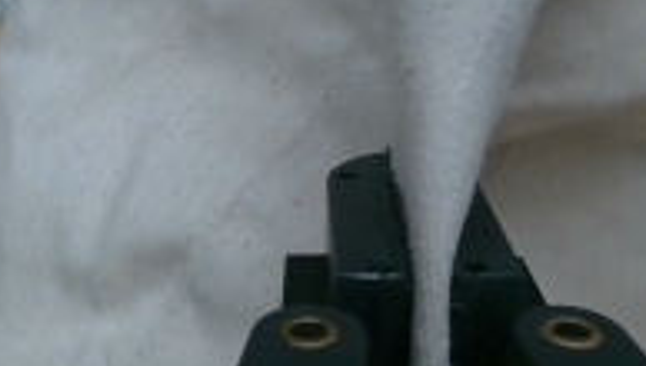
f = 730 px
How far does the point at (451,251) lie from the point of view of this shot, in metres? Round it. about 0.08 metres
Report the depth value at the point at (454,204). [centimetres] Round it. about 9 centimetres
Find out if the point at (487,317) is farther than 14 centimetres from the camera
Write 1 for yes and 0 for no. 0
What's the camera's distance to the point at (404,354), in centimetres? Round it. about 8 centimetres
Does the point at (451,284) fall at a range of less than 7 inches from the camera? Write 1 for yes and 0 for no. 1
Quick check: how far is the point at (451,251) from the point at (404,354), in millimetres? about 13 millimetres
